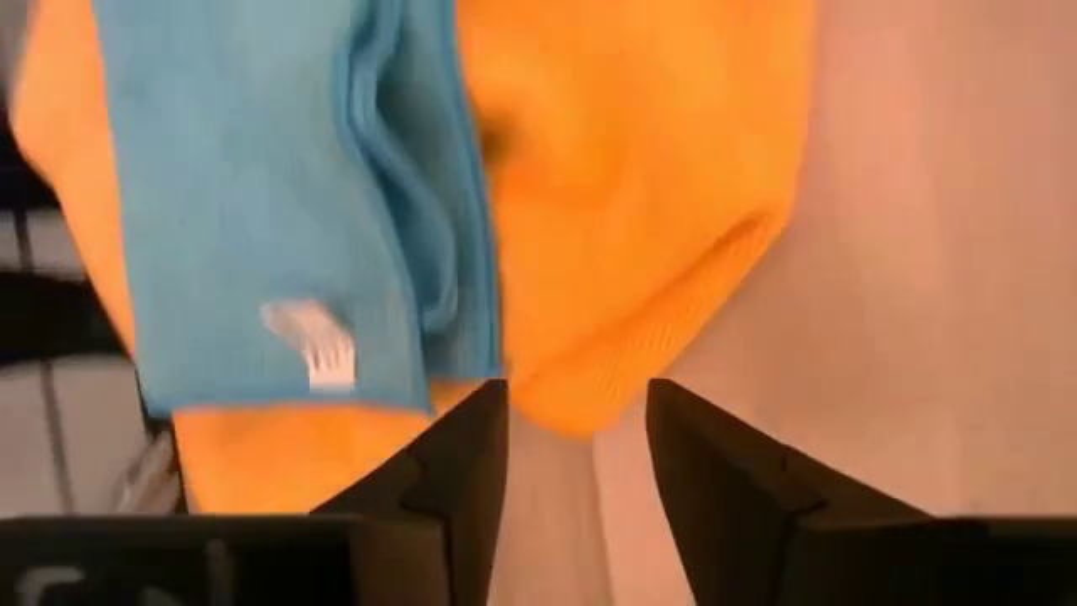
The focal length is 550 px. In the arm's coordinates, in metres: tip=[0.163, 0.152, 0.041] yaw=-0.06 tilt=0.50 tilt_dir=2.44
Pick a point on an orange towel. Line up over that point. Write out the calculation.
Orange towel: pixel (641, 95)
Going straight down, the gripper lands at: (632, 367)
Error right in the picture ≈ 0.002 m
Error up in the picture ≈ 0.070 m
Picture right, in the arm's axes = (cos(yaw), sin(yaw)) = (cos(-0.06), sin(-0.06)) = (0.998, -0.060)
Picture up, in the arm's axes = (-sin(yaw), cos(yaw)) = (0.060, 0.998)
Move = error right × picture right + error up × picture up = 0.002 × (0.998, -0.060) + 0.070 × (0.060, 0.998) = (0.006, 0.070) m
Target = tip + move = (0.163, 0.152) + (0.006, 0.070) = (0.169, 0.222) m
Length of the move = √(0.006² + 0.070²) = 0.070 m
Lined up to begin with (within 0.02 m)? 0.070 ≥ 0.02, so no
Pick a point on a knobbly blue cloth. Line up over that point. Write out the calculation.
Knobbly blue cloth: pixel (300, 162)
Going straight down, the gripper lands at: (632, 367)
Error right in the picture ≈ -0.101 m
Error up in the picture ≈ 0.058 m
Picture right, in the arm's axes = (cos(yaw), sin(yaw)) = (cos(-0.06), sin(-0.06)) = (0.998, -0.060)
Picture up, in the arm's axes = (-sin(yaw), cos(yaw)) = (0.060, 0.998)
Move = error right × picture right + error up × picture up = -0.101 × (0.998, -0.060) + 0.058 × (0.060, 0.998) = (-0.097, 0.064) m
Target = tip + move = (0.163, 0.152) + (-0.097, 0.064) = (0.066, 0.216) m
Length of the move = √((-0.097)² + 0.064²) = 0.116 m
Lined up to begin with (within 0.02 m)? 0.116 ≥ 0.02, so no
